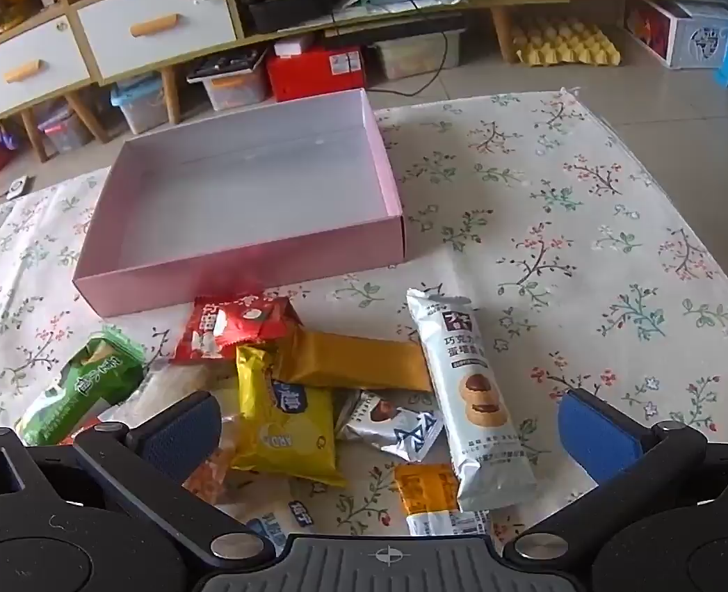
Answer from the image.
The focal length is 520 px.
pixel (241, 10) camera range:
101.1 cm
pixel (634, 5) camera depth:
118.1 cm
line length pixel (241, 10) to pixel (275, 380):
101.7 cm
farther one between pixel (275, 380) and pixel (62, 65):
pixel (62, 65)
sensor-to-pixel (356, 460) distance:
28.2 cm
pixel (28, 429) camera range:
26.9 cm
